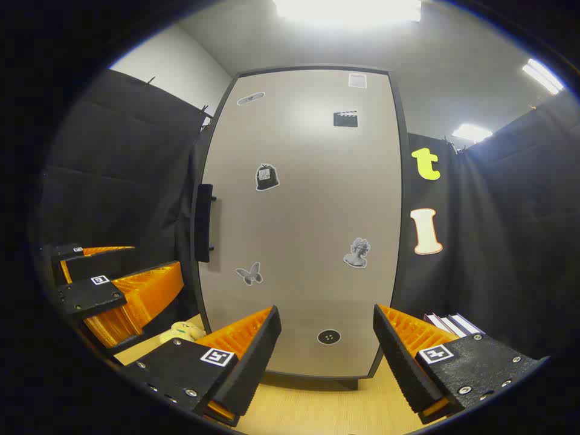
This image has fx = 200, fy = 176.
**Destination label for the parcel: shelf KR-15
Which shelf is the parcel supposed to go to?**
Shelf KR-15

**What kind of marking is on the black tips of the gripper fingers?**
Each has a small black-and-white square marker that looks like a printed code.

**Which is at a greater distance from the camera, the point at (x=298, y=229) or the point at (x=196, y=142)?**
point at (x=196, y=142)

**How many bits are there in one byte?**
Eight bits

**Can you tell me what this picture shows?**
A fisheye view shows orange and black gripper fingers in front of a tall pale door-like panel dotted with stickers, with dark curtains on either side.

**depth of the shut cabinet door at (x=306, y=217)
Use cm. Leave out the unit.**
30.4

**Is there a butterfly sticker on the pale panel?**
Yes, there is.

